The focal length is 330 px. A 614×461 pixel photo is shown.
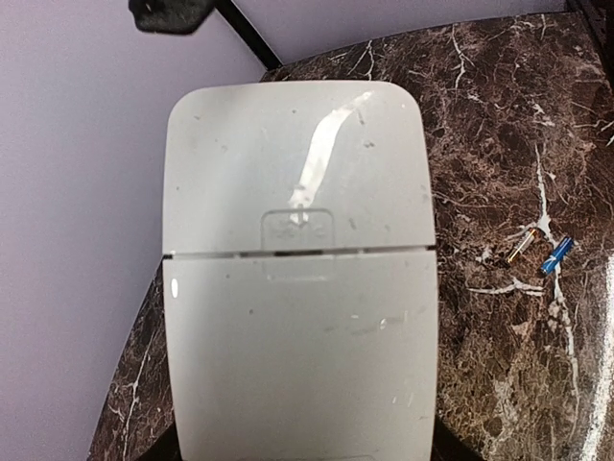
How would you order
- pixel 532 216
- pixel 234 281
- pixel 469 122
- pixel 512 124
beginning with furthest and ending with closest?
pixel 469 122 → pixel 512 124 → pixel 532 216 → pixel 234 281

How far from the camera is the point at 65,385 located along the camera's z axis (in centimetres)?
45.6

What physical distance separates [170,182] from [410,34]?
0.639 meters

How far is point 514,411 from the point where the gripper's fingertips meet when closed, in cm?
21.8

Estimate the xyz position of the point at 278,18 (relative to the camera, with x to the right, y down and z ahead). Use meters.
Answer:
(-0.050, -0.522, 0.692)

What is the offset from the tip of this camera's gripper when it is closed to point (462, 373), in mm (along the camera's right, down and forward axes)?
(136, 66, 145)

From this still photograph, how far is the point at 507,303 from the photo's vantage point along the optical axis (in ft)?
0.798

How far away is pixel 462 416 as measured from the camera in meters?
0.218

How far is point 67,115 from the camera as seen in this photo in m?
0.452

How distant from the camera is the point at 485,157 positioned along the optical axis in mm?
323

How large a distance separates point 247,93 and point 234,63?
785 mm

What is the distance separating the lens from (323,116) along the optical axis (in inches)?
2.46

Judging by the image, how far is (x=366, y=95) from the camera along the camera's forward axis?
6.3cm

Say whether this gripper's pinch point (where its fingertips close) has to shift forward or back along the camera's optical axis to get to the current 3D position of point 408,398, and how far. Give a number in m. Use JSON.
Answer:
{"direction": "back", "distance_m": 0.036}

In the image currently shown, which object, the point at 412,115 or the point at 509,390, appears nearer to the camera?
the point at 412,115

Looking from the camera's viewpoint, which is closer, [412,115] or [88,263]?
[412,115]

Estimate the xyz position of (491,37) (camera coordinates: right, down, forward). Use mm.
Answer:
(311, -312, 404)

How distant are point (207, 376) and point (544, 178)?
1.159 ft

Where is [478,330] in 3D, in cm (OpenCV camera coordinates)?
(15.6, 8.6, 24.8)

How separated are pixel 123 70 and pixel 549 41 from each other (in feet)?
2.423

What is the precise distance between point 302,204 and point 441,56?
0.528 meters

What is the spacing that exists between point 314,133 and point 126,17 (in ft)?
2.295

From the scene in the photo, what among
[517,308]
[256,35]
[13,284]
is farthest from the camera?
[256,35]

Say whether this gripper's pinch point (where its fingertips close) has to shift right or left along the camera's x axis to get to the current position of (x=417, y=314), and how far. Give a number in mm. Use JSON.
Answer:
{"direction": "right", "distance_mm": 20}

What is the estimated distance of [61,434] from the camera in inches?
17.10

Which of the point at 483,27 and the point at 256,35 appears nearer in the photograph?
the point at 483,27

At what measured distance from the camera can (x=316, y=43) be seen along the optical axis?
0.731 meters
